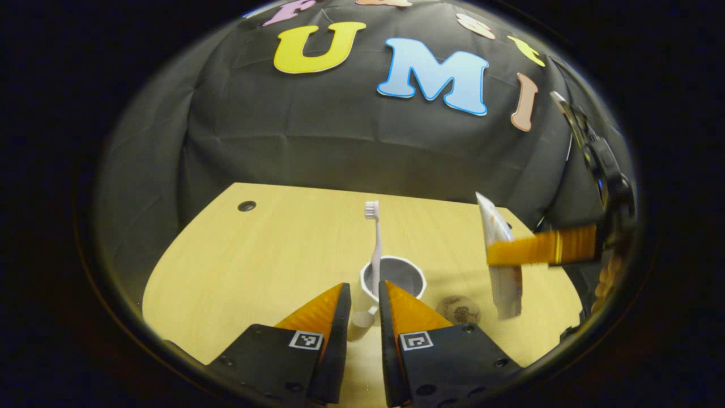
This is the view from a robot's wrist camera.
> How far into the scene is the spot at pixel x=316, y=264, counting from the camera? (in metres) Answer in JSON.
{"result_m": 0.331}
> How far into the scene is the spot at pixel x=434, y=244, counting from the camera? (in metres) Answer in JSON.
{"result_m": 0.429}
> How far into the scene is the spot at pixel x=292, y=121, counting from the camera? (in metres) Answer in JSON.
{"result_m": 0.533}
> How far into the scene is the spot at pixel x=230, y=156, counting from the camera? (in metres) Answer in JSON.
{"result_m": 0.594}
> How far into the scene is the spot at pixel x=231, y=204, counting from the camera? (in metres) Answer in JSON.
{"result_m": 0.457}
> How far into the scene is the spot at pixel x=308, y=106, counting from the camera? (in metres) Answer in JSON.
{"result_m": 0.505}
